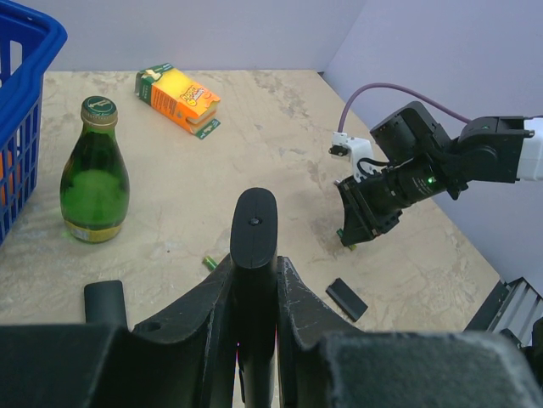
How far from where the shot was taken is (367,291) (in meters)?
0.529

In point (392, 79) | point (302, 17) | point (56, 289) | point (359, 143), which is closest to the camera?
point (56, 289)

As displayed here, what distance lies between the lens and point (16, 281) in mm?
336

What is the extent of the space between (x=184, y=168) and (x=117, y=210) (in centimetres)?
17.3

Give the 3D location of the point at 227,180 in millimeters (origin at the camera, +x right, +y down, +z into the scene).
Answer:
(-80, -43, 543)

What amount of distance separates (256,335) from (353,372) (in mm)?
81

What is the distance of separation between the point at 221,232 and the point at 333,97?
1.865ft

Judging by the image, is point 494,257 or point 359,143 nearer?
point 359,143

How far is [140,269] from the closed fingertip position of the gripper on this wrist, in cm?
29.8

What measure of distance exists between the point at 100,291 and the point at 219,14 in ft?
1.748

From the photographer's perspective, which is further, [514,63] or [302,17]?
[302,17]

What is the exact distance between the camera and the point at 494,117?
1.276ft

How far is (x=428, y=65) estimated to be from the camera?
2.497 feet

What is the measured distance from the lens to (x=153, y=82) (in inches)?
21.19

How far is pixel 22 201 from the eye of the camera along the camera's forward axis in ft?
1.201

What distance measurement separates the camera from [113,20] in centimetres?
52.1

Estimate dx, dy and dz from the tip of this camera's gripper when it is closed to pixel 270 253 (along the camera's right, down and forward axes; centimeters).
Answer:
(0.6, -1.0, -5.0)

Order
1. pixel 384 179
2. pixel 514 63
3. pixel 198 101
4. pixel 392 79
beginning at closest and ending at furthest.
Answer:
1. pixel 384 179
2. pixel 198 101
3. pixel 514 63
4. pixel 392 79

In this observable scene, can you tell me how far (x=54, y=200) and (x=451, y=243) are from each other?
0.728m

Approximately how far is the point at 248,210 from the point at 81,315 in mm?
322

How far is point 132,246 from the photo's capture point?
410 mm

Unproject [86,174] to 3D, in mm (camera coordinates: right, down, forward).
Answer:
(-182, -31, 315)

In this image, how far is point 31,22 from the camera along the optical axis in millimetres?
278

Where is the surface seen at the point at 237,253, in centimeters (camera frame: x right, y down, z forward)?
(-1.2, 1.4, 9.8)

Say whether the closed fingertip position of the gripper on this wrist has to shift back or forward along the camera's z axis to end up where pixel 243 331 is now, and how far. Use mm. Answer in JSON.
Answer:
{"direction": "back", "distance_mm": 36}

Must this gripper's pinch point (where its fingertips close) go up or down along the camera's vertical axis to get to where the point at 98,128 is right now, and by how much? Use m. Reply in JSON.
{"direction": "up", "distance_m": 0.091}

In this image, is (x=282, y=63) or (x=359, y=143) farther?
(x=282, y=63)
